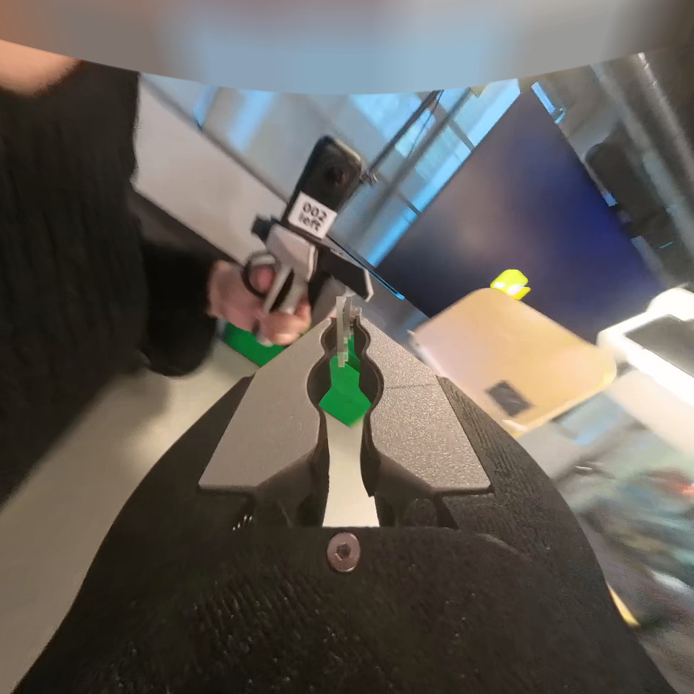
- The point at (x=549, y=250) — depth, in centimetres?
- 151.3 centimetres
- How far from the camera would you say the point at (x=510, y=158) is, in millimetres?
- 1318 millimetres
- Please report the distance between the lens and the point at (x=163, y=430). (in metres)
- 0.303 metres
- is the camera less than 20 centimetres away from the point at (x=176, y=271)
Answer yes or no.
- no
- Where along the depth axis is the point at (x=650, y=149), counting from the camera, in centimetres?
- 208.9 centimetres
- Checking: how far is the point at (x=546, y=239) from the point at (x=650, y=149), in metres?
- 1.547 metres
